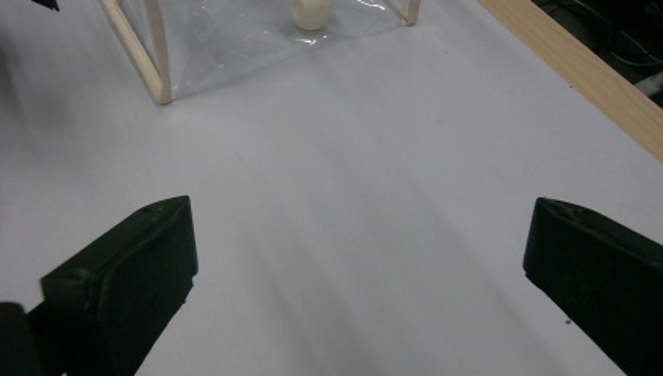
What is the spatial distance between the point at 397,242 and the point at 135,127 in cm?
20.3

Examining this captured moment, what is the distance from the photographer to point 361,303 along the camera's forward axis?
20.3 centimetres

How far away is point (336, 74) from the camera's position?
11.31 inches

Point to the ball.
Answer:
(311, 13)

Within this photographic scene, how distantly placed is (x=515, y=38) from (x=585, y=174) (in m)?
0.155

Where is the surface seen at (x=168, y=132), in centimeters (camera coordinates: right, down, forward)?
(-11.8, -4.0, 24.5)

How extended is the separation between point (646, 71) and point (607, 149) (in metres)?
1.456

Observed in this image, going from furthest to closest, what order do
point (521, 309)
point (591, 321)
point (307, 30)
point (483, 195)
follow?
point (307, 30) > point (483, 195) > point (521, 309) > point (591, 321)

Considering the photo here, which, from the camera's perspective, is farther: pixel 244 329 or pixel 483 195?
pixel 483 195

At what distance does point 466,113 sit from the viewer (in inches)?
11.07

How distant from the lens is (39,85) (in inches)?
9.98

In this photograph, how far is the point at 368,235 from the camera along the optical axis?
0.733 ft

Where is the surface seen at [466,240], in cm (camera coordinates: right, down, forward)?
(9.2, 3.6, 22.9)

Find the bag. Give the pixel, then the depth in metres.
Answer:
[235, 39], 0.295 metres

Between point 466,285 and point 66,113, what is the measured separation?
302mm

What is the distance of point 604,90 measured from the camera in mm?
342

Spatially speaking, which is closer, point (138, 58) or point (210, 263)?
point (210, 263)

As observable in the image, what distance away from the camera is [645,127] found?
32.2 centimetres

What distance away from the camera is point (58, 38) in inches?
10.91
